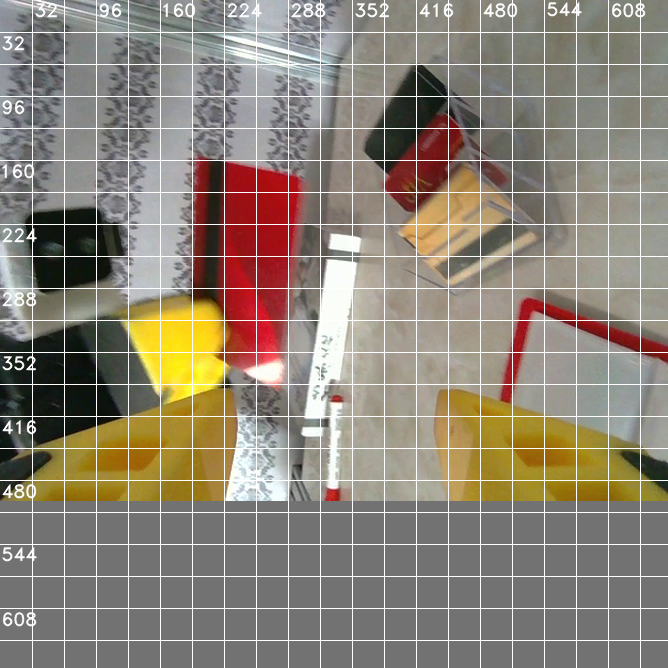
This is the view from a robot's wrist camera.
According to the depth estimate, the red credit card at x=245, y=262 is 161 mm from the camera.
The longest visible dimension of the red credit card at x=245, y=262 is 84 mm.
